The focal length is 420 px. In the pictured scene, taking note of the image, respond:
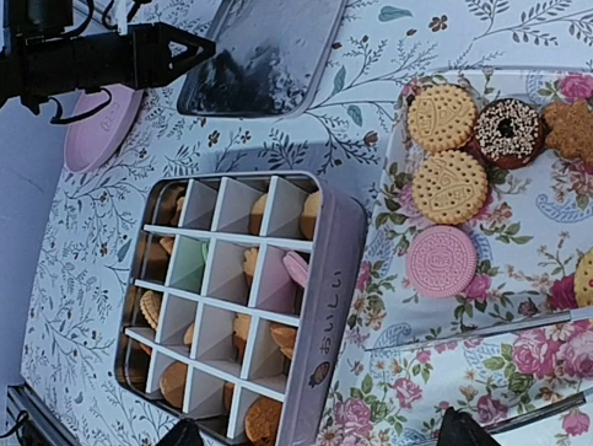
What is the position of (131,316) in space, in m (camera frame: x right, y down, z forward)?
(-0.139, 0.078, 0.330)

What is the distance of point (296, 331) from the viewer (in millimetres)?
248

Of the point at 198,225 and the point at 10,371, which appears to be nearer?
the point at 198,225

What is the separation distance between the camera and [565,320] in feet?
0.54

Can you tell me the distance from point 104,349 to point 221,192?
269 mm

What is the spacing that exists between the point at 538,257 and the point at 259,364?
0.18 m

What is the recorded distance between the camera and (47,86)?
1.100 feet

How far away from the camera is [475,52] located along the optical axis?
26.4 centimetres

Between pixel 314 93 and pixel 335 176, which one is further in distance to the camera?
pixel 314 93

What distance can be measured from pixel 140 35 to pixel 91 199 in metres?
0.27

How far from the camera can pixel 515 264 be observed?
8.45 inches

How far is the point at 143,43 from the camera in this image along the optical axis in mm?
360

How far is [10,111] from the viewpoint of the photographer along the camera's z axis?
603mm

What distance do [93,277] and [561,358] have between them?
491 mm

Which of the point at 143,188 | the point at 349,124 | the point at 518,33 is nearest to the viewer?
the point at 518,33

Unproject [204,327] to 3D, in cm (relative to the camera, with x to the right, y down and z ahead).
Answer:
(-6.5, 7.2, 28.1)

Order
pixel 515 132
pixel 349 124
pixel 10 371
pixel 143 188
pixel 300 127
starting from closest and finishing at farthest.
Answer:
pixel 515 132
pixel 349 124
pixel 300 127
pixel 143 188
pixel 10 371

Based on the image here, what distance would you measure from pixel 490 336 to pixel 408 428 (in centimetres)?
7.6

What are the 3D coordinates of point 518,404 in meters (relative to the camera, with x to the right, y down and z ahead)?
(0.121, 0.100, 0.192)

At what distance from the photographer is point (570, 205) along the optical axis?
203 mm

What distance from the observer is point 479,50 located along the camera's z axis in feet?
0.86

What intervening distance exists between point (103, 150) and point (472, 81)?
0.43m

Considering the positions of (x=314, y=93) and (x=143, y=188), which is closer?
(x=314, y=93)
